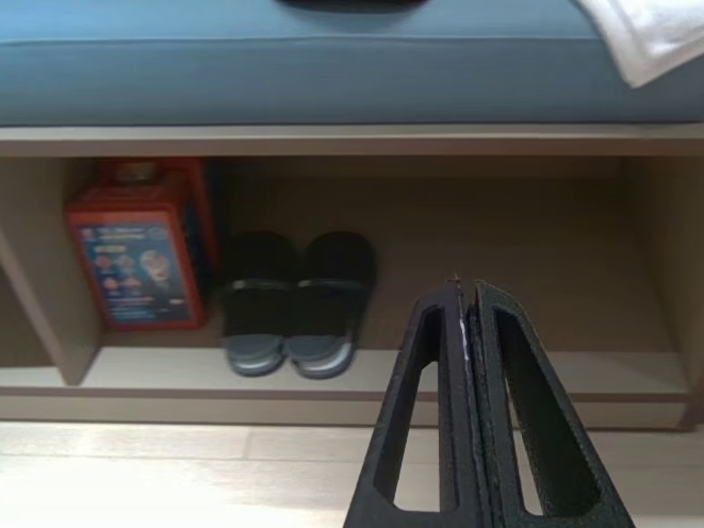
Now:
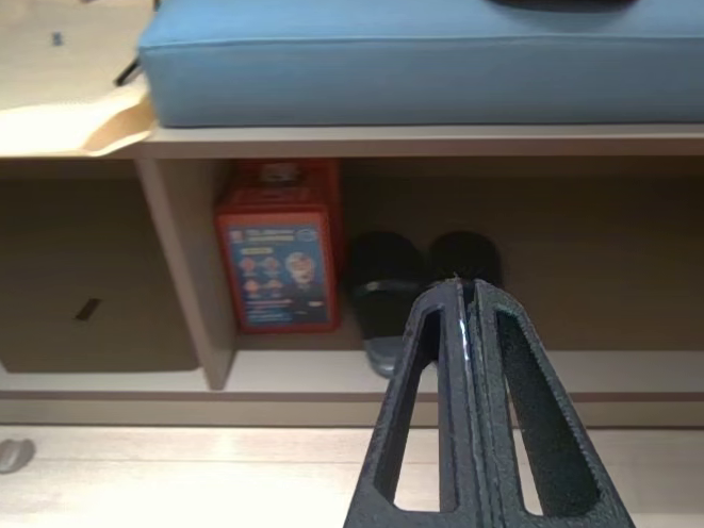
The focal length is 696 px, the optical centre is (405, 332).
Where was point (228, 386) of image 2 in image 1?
[87, 382]
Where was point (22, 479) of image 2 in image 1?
out of view
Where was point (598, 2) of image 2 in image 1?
[387, 3]
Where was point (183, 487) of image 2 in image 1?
[38, 481]
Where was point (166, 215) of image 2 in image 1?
out of view
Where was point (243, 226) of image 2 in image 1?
[93, 224]
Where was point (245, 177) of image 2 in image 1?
[104, 176]
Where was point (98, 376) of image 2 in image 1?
out of view
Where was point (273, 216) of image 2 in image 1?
[120, 214]
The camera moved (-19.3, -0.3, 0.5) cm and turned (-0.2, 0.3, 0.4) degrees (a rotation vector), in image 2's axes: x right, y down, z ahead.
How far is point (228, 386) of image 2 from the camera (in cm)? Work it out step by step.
In image 1: (87, 382)
Lens distortion: small
Corrected for the turn = (87, 382) rotated by (0.2, -0.3, -0.4) degrees = (83, 382)
Shift in x = 83 − 228 = -145 px
Pixels from centre = 83 − 405 = -322 px
Depth = (focal length × move right − pixels from centre × move ahead) ÷ shift = (696 × (-19.3) − (-322) × 0.5) ÷ (-145) = (-13432.8 − (-161)) ÷ (-145) = -13271.8 ÷ (-145) = 91.5 cm
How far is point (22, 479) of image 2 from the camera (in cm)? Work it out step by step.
In image 1: out of view, so can't triangulate
Depth by eye ≈ 88.2 cm
